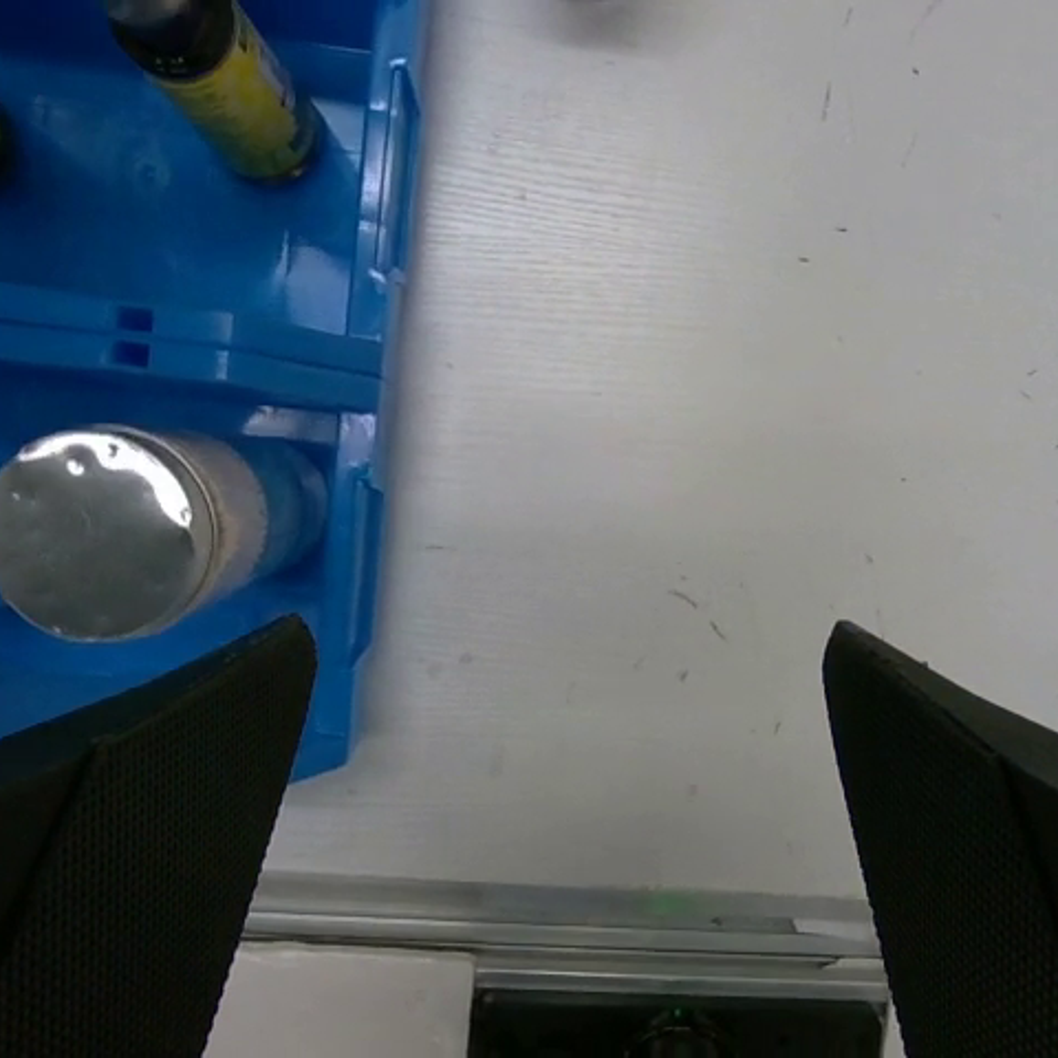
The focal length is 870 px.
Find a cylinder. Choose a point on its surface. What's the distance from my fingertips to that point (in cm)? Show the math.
Where the fingertips would meet: pixel (565, 638), depth: about 14.9 cm
Cylinder: pixel (113, 527), depth: about 22.5 cm
Forward = object depth - fingertip depth = 22.5 - 14.9 = 7.6 cm
Right of the fingertips: about -12.2 cm
Down from the fingertips: about -2.0 cm
Distance = sqrt(forward^2 + right^2 + down^2) = sqrt(7.6^2 + (-12.2)^2 + (-2.0)^2) = 14.5 cm
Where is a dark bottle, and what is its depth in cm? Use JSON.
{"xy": [201, 49], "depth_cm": 25.8}
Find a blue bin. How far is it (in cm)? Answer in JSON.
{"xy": [60, 347], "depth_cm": 26.2}
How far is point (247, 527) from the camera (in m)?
0.27
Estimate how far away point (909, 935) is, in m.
0.11
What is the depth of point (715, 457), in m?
0.39
